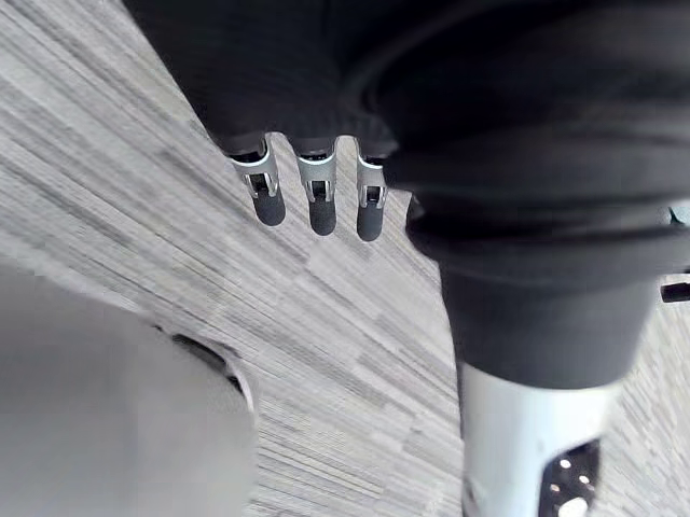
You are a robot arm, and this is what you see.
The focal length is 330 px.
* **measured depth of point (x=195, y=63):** 6.8 cm.
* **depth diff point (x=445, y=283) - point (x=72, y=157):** -38.4 cm.
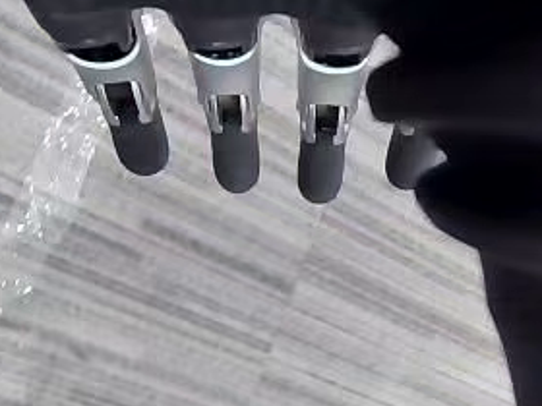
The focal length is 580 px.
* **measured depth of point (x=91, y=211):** 54.2 cm.
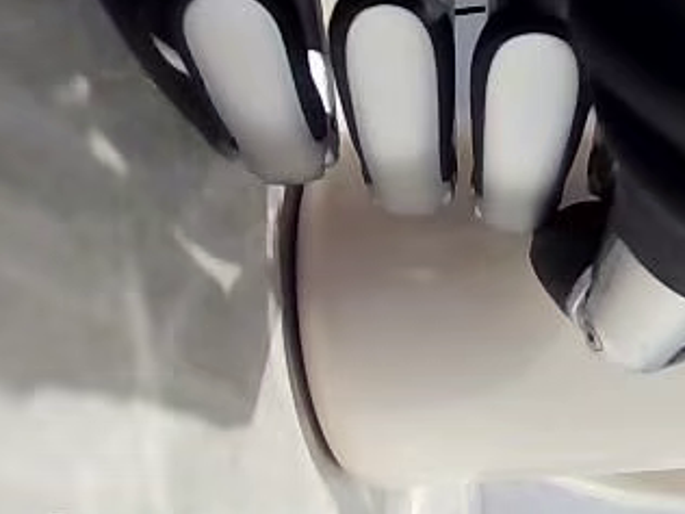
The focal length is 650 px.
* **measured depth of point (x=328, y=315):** 12.8 cm.
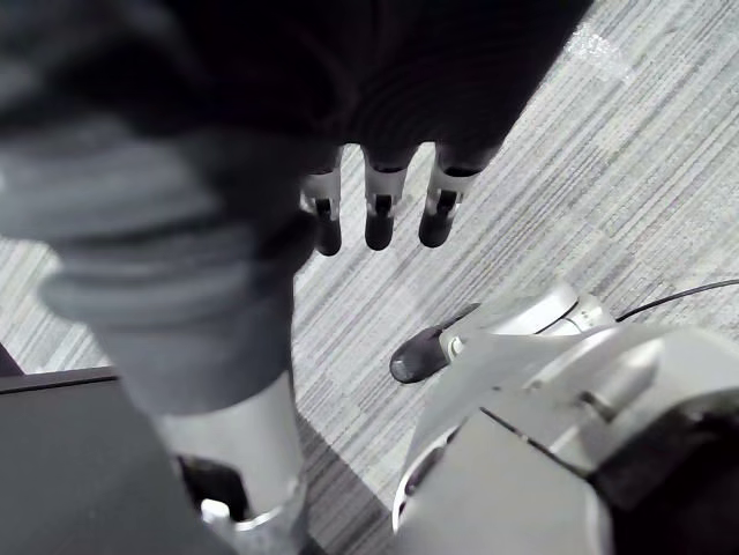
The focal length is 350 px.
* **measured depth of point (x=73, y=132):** 3.7 cm.
